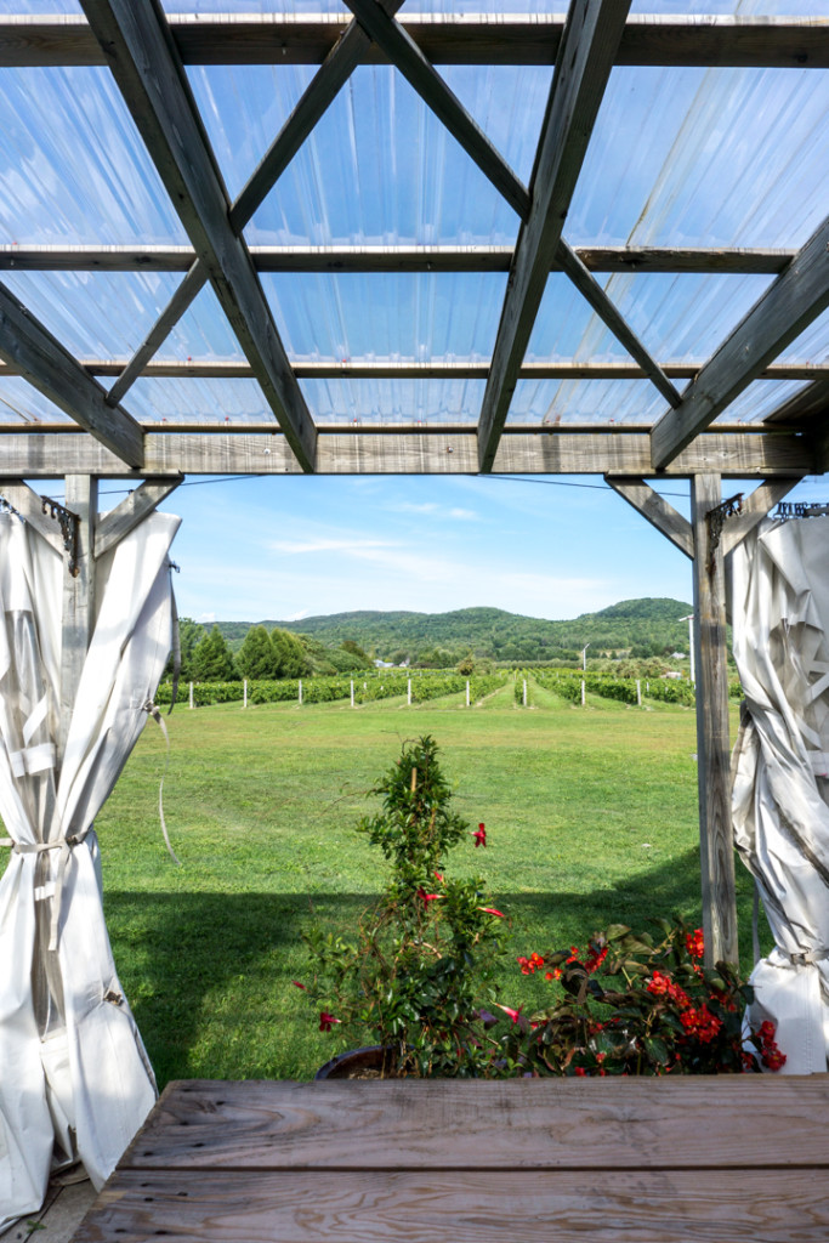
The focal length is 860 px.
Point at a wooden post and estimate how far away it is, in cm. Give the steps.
Location: (714, 727)
Edge pixels: (703, 477), (721, 959)
Span in the image = sqrt((721 - 703)**2 + (959 - 477)**2) = 482 px
Actual span ~ 205.0 cm
Distance from the camera = focal length * actual span / span in the image = 860 * 205.0 / 482 = 365.8 cm
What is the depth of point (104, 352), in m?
3.161
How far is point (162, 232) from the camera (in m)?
2.564
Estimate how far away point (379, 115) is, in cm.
229.7
